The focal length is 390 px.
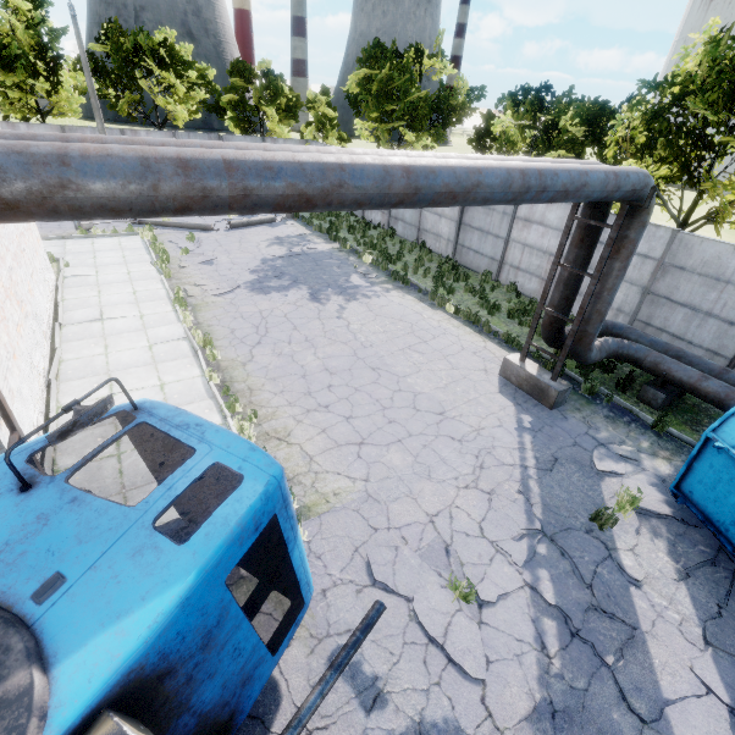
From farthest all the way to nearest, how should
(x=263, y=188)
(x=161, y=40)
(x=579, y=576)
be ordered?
(x=161, y=40)
(x=579, y=576)
(x=263, y=188)

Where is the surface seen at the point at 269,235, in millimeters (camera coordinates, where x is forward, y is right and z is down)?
(20598, -5156, -6974)

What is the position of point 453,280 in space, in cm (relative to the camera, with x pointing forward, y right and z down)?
(1695, 375, -381)

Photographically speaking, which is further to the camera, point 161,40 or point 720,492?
point 161,40

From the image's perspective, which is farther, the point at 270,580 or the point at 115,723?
the point at 270,580

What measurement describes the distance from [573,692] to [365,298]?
12.1 m

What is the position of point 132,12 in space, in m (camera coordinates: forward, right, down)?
(67.84, -40.40, -61.05)

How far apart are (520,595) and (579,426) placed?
4.84 meters

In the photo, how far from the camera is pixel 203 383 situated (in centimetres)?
947

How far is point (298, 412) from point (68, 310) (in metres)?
8.57

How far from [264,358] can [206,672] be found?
8160mm

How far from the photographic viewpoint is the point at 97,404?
3.11 meters

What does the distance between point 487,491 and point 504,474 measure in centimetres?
65

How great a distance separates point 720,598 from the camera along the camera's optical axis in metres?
5.93

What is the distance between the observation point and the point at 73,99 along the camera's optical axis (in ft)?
78.9

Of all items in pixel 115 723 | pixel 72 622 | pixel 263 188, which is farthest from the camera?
pixel 263 188

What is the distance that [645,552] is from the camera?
21.5 ft

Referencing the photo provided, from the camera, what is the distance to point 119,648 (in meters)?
2.28

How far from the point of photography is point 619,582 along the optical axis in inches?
237

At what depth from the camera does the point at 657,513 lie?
7.13m

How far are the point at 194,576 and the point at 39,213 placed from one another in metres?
3.00

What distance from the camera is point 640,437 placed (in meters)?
9.07
